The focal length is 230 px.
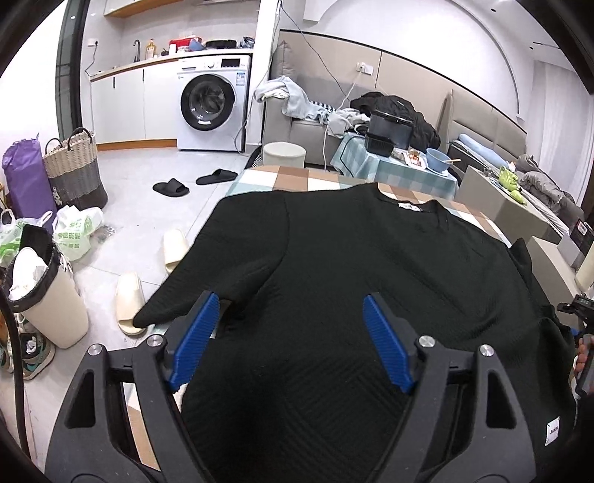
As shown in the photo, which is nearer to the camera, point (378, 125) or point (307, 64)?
point (378, 125)

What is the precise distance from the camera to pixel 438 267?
378 millimetres

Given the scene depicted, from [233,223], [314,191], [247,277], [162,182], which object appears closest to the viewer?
[247,277]

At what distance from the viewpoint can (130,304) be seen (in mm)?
849

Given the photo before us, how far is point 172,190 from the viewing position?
1755 mm

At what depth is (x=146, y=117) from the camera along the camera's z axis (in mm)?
2293

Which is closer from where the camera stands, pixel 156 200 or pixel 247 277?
pixel 247 277

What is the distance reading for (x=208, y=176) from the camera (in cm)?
201.9

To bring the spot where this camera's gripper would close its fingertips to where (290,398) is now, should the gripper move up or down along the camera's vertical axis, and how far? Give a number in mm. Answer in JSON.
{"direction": "down", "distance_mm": 118}

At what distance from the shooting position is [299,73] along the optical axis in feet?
8.207

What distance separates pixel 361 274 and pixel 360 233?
107 mm

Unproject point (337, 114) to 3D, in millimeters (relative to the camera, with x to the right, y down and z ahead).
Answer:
(458, -1120, 1897)

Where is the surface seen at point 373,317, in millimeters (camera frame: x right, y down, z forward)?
(42, 40, 101)

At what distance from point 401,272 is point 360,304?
121mm

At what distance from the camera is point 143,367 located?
56 millimetres

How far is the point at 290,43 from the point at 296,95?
128.8 cm

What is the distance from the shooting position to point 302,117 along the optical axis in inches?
78.90

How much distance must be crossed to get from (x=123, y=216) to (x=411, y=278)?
186.6 cm

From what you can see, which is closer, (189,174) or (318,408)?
(318,408)

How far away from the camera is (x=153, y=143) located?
99.37 inches

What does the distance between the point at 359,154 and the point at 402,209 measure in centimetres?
107.2

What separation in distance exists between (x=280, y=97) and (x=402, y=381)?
218.3cm

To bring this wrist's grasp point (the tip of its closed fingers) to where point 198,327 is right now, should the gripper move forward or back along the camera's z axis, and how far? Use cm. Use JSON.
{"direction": "back", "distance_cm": 4.5}

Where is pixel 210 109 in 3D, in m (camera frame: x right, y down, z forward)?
(-0.898, -1.444, 2.244)

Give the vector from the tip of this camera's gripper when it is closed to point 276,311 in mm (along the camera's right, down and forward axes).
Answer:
(-15, 61, 145)

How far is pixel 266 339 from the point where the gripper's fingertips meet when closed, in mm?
132

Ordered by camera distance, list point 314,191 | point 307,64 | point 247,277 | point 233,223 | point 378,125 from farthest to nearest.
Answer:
1. point 307,64
2. point 378,125
3. point 314,191
4. point 233,223
5. point 247,277
